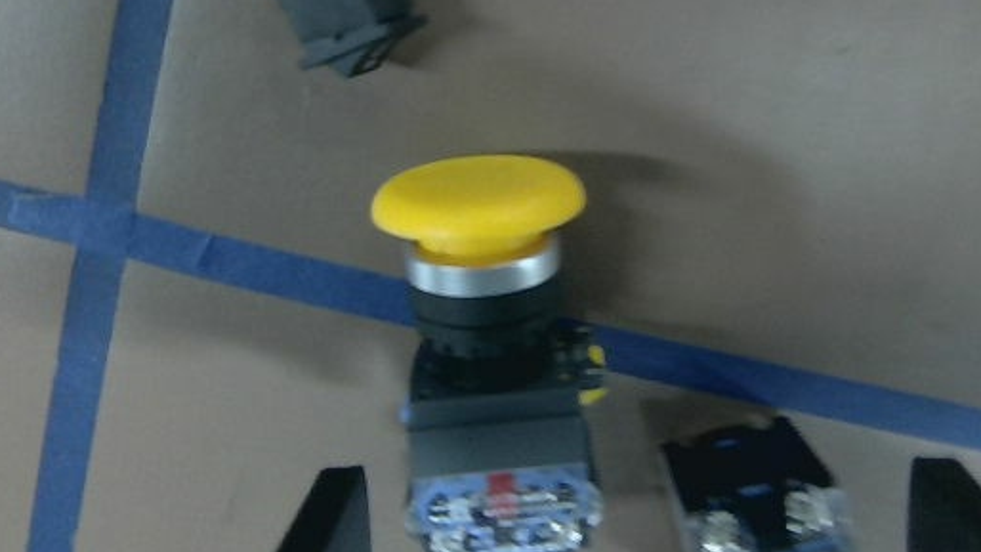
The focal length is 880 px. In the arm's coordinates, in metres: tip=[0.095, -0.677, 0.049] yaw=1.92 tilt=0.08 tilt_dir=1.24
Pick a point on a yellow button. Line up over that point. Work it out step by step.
Yellow button: at (474, 211)
Spot straight below the gripper: (609, 399)
Error right in the picture ≈ -0.026 m
Error up in the picture ≈ 0.050 m
Picture right, in the arm's axes = (cos(yaw), sin(yaw)) = (cos(1.92), sin(1.92)) = (-0.342, 0.940)
Picture up, in the arm's axes = (-sin(yaw), cos(yaw)) = (-0.940, -0.342)
Move = error right × picture right + error up × picture up = -0.026 × (-0.342, 0.940) + 0.050 × (-0.940, -0.342) = (-0.038, -0.042) m
Goal = tip + move = (0.095, -0.677) + (-0.038, -0.042) = (0.057, -0.719) m
Length of the move = √((-0.038)² + (-0.042)²) = 0.057 m
Lined up before moving (within 0.02 m)? 0.057 ≥ 0.02, so no
